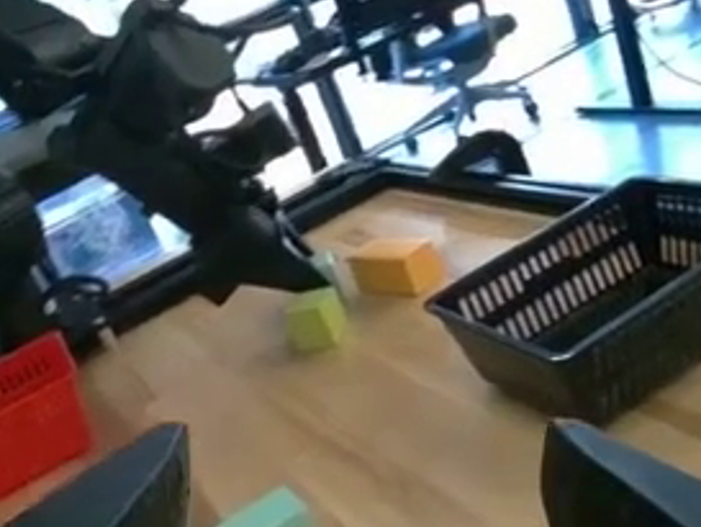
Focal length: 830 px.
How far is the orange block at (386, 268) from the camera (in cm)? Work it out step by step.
Actual size ≈ 7.0 cm
Endpoints: (353, 268), (445, 268)
Apparent size = 445 − 353 = 92 px
Distance = focal length × actual size ÷ apparent size = 830 × 7.0 ÷ 92 = 63.2 cm
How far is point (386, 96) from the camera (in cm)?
347.2
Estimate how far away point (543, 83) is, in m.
3.79
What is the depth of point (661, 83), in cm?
363.4
